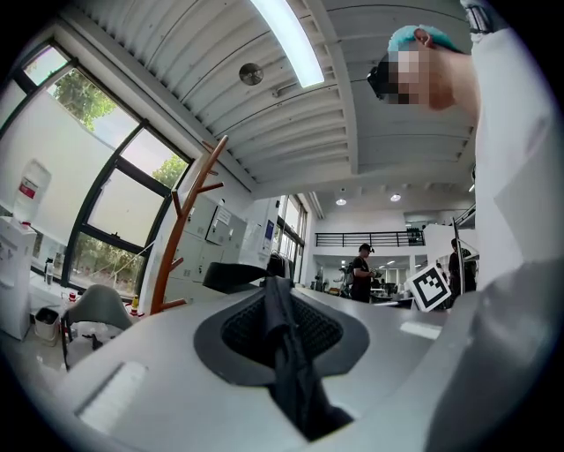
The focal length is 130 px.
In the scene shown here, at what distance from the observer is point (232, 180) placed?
90.34 inches

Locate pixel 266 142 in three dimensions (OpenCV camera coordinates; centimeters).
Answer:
(-19.8, -121.7, 179.4)

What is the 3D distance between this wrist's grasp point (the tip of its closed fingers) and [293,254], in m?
5.742

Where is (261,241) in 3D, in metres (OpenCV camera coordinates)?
(-0.435, 0.399, 3.071)

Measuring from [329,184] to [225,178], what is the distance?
1774 mm

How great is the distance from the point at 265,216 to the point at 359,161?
2.334 m

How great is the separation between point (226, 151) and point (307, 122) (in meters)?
1.366

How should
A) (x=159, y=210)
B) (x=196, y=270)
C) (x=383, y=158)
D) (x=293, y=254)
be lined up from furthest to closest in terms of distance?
(x=293, y=254), (x=383, y=158), (x=159, y=210), (x=196, y=270)

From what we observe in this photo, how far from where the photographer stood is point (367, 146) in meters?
1.525

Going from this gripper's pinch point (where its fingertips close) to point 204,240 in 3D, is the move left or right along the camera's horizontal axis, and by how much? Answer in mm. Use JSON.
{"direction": "left", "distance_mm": 815}

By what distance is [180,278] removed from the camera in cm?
103.5

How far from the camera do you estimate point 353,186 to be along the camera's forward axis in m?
2.015

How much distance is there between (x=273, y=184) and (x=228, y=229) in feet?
4.484

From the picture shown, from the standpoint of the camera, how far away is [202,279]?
1.242 meters

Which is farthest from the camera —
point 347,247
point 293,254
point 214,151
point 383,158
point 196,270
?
point 347,247

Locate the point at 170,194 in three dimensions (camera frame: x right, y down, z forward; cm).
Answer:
(-153.4, -41.8, 153.9)

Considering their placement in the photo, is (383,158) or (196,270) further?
(383,158)

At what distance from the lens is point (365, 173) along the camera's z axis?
5.844ft

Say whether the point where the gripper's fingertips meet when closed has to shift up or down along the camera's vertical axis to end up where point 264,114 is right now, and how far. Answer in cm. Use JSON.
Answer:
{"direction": "up", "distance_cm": 142.9}

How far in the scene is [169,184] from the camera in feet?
5.105

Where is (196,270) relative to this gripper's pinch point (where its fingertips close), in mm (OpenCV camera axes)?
(-866, 420, 1084)

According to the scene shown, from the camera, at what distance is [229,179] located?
2.242 metres

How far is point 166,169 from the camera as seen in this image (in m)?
1.492

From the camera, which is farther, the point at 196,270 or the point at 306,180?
the point at 306,180

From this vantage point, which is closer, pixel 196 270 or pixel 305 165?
pixel 196 270

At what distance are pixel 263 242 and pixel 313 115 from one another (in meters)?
2.640

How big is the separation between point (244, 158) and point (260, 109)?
967 mm
